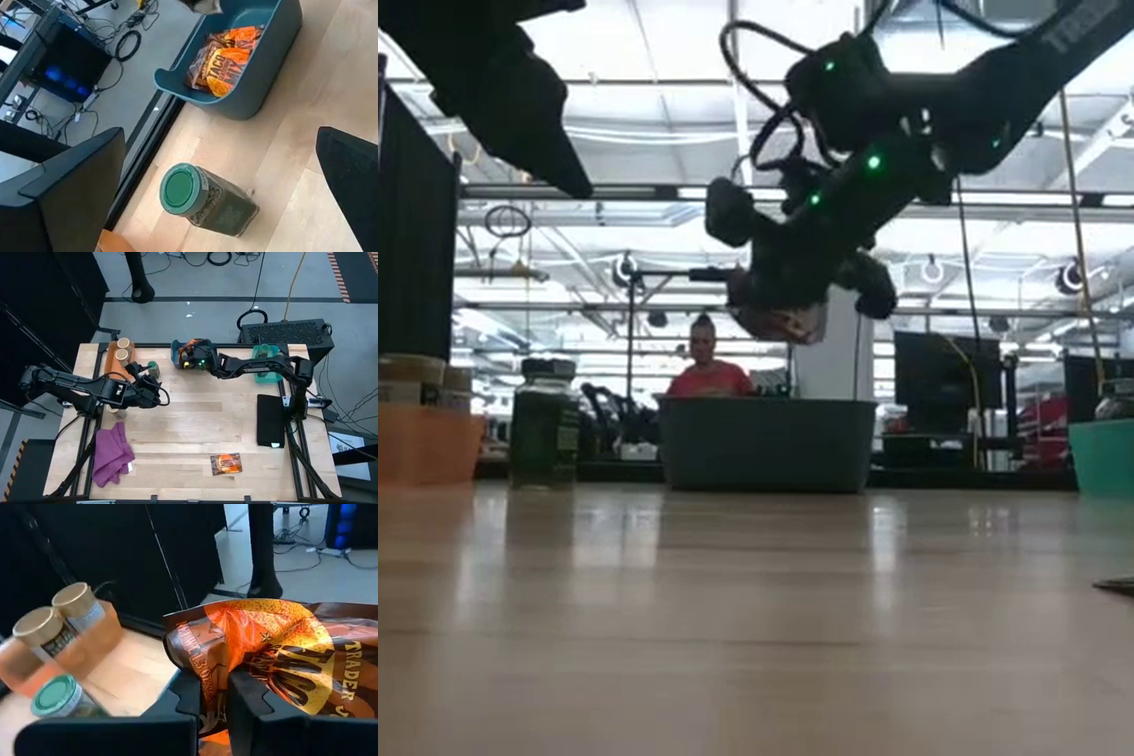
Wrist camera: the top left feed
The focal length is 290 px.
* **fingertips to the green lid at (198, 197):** 14.9 centimetres
